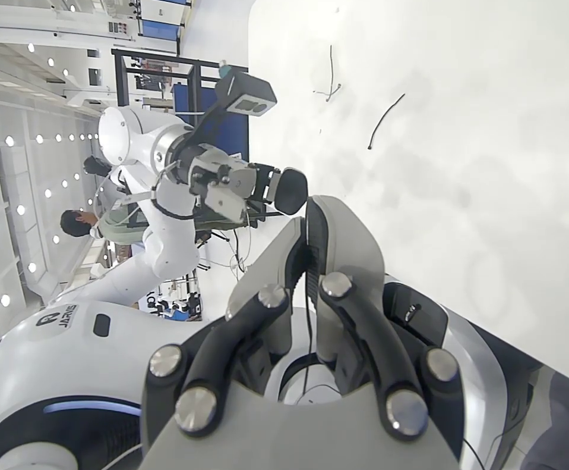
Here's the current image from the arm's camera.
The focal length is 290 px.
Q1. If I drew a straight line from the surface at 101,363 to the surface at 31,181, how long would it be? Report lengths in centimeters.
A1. 658.3 centimeters.

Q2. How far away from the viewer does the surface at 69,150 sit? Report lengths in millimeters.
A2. 5563 millimeters.

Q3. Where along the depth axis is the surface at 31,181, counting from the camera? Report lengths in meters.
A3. 5.166 meters.

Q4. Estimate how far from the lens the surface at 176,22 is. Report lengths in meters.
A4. 4.723 meters.

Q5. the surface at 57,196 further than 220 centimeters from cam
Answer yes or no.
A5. Yes.

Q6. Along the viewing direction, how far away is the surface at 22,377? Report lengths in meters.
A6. 0.379 meters.

